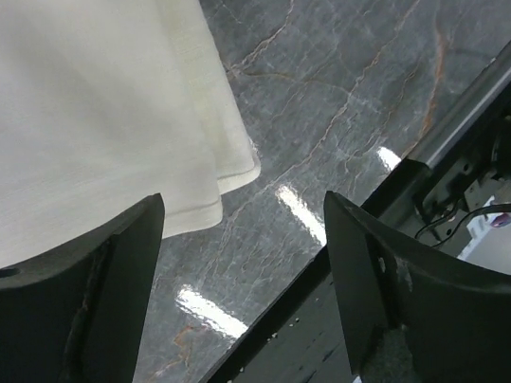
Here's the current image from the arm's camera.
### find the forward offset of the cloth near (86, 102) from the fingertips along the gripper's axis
About 4.3 cm

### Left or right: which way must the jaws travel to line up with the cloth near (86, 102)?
Left

